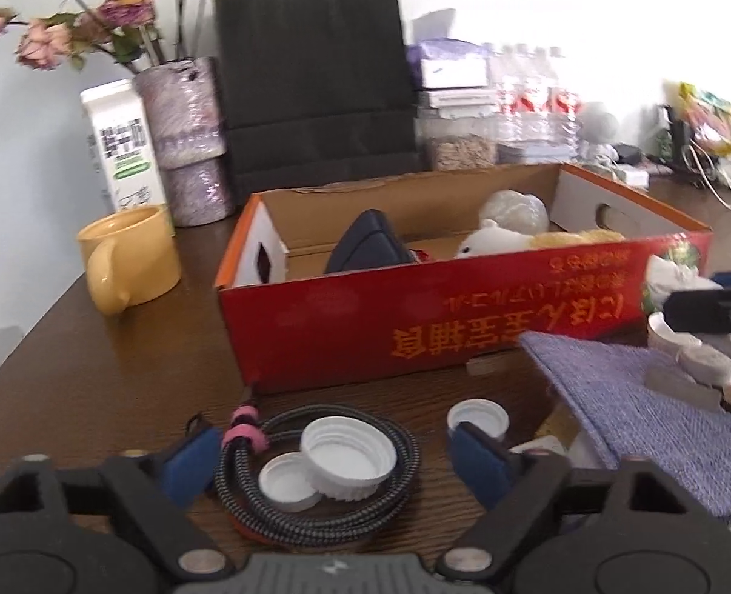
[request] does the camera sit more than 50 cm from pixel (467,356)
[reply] No
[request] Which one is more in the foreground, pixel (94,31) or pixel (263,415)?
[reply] Between pixel (263,415) and pixel (94,31), the nearer to the camera turns out to be pixel (263,415).
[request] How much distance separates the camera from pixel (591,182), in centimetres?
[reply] In camera coordinates, pixel (591,182) has a depth of 39.7 cm.
